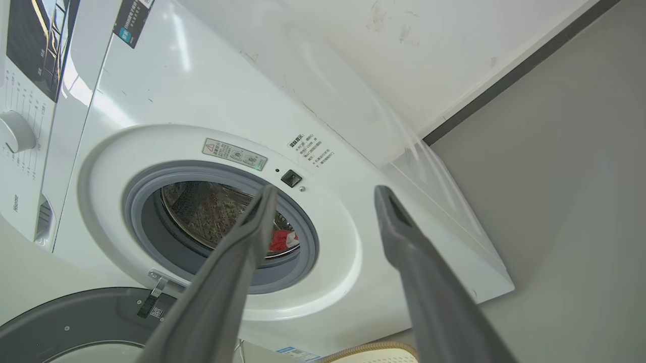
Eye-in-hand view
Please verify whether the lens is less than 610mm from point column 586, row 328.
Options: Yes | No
Yes
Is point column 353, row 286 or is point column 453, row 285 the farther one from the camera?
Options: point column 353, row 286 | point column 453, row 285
point column 353, row 286
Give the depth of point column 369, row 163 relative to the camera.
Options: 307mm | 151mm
307mm
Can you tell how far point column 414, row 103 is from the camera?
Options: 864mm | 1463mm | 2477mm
864mm
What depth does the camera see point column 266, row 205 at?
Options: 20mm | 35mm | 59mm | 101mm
101mm
